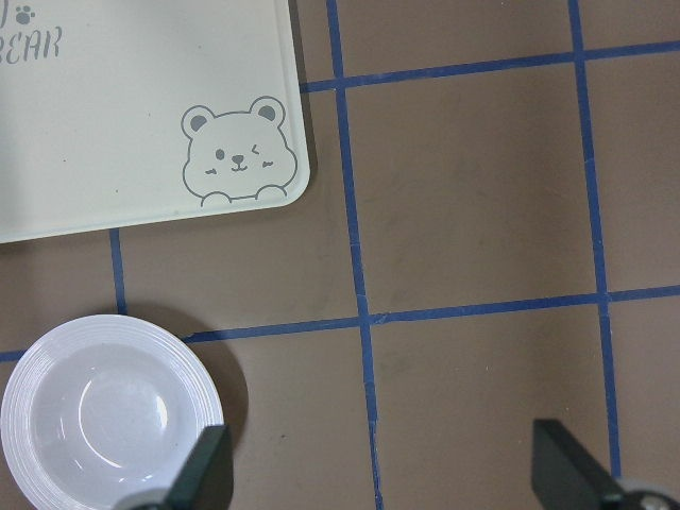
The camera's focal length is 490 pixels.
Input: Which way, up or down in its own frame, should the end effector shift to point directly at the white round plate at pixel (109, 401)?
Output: Down.
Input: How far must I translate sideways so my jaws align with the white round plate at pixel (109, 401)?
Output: Left: 249 mm.
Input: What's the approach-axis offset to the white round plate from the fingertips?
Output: ~329 mm.
